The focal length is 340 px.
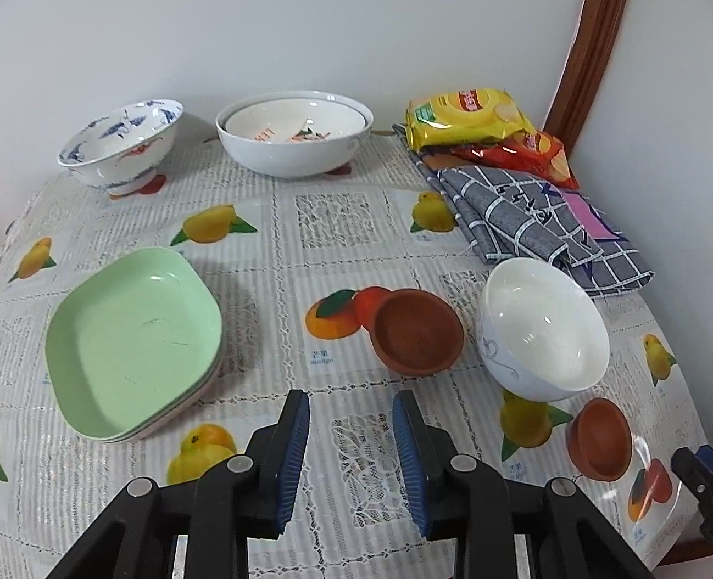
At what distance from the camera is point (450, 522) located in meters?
0.06

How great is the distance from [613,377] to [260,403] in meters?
0.34

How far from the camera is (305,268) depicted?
301 mm

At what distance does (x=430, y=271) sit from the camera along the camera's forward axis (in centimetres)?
31.8

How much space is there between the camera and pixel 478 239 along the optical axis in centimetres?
33.1

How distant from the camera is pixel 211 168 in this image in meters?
0.40

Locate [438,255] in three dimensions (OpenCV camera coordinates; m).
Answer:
(0.082, -0.035, 0.333)

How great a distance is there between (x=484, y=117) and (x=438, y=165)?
10.0cm

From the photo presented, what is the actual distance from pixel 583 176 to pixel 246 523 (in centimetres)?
75.1

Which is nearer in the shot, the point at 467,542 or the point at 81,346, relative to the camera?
the point at 467,542

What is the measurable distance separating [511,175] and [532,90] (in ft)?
1.04

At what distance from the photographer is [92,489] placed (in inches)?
5.92

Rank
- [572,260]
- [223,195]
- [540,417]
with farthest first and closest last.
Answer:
[223,195], [572,260], [540,417]

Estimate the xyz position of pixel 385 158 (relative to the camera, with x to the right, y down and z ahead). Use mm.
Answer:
(42, -186, 453)

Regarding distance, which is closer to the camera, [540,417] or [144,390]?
[144,390]

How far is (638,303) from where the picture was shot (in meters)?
0.34

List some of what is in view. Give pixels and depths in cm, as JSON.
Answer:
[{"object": "stacked pale-green square plates", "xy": [134, 339], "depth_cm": 21.9}]

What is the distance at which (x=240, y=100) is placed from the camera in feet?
1.43
